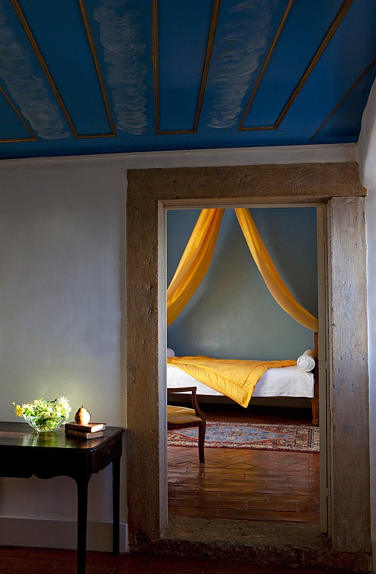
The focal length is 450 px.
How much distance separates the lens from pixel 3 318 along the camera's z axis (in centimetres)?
292

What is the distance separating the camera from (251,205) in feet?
9.54

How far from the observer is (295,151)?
2715mm

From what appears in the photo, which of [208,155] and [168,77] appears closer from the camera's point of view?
[168,77]

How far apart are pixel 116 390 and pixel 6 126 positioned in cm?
168

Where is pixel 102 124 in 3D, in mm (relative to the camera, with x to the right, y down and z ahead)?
(-483, -916, 2516)

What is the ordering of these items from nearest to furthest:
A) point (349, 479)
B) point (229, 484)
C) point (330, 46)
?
point (330, 46)
point (349, 479)
point (229, 484)

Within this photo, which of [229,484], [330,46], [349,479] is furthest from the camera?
[229,484]

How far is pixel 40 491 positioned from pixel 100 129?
2238 millimetres

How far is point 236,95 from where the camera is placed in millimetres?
2229

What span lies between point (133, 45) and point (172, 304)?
4.83 metres

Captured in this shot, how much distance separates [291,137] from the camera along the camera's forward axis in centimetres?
262

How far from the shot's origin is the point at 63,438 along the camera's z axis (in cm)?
248

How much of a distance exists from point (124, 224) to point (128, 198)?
17 cm

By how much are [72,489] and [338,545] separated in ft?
5.27

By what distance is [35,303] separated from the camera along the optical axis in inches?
114

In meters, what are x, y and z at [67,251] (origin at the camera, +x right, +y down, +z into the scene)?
(-0.78, -0.23, 2.88)

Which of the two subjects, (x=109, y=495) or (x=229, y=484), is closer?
(x=109, y=495)

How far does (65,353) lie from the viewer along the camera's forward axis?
285 cm

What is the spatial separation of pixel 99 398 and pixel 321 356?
1.42m

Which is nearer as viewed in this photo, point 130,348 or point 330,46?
point 330,46

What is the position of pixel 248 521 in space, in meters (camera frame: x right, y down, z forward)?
(0.40, 1.54, 2.93)

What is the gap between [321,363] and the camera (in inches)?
111
